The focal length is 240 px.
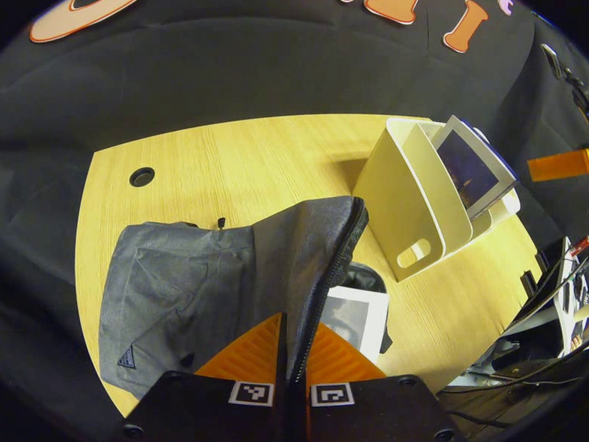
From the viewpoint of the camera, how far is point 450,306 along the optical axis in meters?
0.393

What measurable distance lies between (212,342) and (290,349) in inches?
9.80

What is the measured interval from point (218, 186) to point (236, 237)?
0.482 ft

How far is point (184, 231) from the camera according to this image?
0.351m

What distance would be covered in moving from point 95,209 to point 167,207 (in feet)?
0.575

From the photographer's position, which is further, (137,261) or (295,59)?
(295,59)

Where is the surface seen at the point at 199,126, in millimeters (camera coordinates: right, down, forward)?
(-239, -270, 529)

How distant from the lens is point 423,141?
368 mm

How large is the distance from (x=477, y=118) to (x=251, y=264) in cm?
127.7

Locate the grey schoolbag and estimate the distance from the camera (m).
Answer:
(185,292), 0.307 m

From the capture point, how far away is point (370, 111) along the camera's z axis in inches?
27.05

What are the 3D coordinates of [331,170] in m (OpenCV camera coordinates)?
(0.085, -0.130, 0.528)

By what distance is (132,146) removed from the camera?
1.522 feet

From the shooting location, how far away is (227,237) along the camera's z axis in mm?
362

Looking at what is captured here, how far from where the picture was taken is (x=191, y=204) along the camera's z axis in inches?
16.40

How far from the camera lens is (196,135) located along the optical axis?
20.31 inches

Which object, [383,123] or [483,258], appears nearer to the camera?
[483,258]

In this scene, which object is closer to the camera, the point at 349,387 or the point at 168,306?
the point at 349,387
